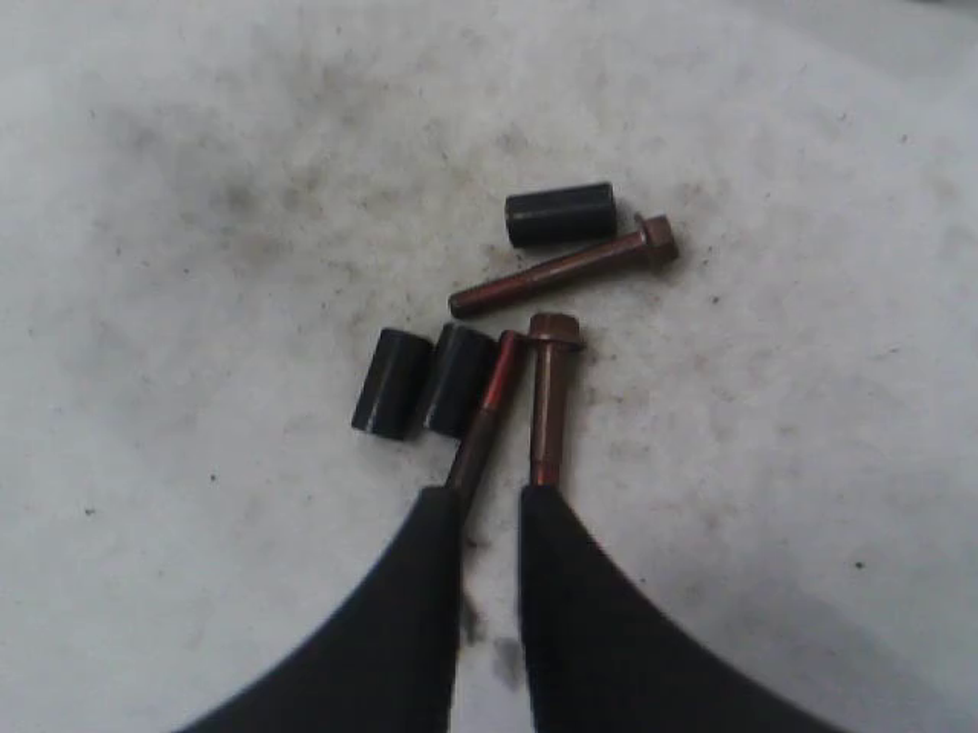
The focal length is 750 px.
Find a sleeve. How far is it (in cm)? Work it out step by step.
Pixel: (560, 213)
Edge pixels: (506, 224), (614, 208)
Size in the image = sqrt((614 - 506)^2 + (224 - 208)^2) = 109 px
True size: about 3.4 cm
Depth = focal length * true size / size in the image = 750 * 3.4 / 109 = 23.4 cm
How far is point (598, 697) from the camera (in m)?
0.065
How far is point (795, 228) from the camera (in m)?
0.228
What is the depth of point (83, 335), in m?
0.280
